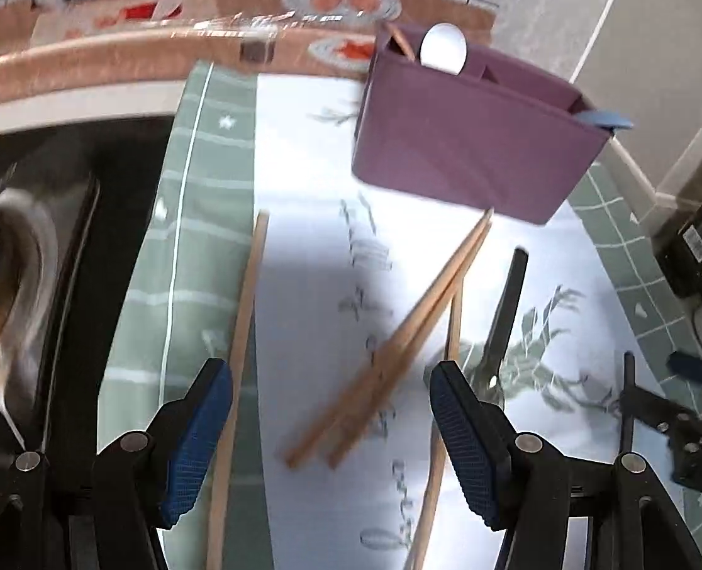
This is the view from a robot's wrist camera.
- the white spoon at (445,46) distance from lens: 243 mm
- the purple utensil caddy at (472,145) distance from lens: 247 mm
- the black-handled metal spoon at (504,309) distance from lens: 249 mm
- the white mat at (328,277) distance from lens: 234 mm
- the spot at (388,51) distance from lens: 203 mm
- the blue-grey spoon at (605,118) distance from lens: 214 mm
